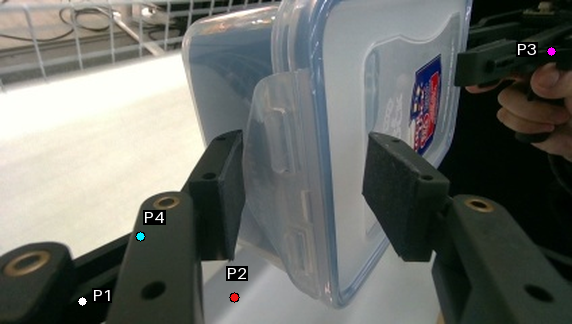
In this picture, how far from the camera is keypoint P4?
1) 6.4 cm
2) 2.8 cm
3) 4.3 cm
1)
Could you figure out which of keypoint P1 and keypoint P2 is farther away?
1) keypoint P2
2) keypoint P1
1)
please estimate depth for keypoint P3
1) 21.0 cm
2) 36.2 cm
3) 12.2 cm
1)
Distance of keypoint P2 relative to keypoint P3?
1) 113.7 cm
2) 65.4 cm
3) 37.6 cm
3)
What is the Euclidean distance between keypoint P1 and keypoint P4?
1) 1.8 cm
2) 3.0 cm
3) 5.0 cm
1)
